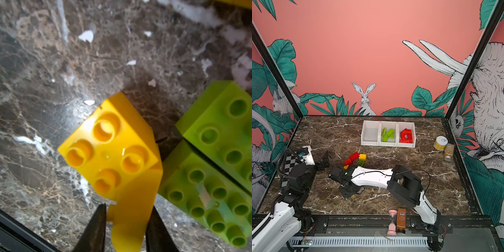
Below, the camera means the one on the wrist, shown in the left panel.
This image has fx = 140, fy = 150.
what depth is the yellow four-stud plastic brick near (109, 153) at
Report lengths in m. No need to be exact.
0.06

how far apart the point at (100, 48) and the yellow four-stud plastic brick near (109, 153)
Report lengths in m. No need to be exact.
0.06

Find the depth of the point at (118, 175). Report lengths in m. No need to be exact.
0.06

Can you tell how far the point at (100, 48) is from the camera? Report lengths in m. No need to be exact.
0.08

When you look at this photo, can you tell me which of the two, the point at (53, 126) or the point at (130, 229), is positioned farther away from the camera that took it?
point at (53, 126)

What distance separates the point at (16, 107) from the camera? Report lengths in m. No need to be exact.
0.10

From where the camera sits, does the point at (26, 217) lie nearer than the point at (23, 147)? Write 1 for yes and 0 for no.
0

